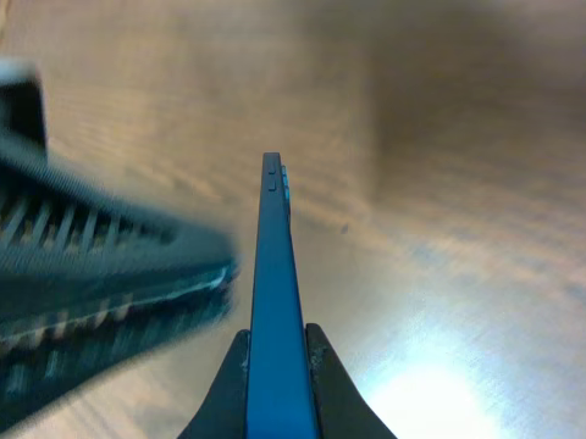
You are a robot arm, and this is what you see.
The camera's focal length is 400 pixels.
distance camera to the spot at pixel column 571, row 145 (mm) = 222
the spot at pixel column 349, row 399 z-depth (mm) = 64
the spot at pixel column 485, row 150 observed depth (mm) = 242
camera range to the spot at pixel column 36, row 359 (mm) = 75
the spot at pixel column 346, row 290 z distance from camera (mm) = 275
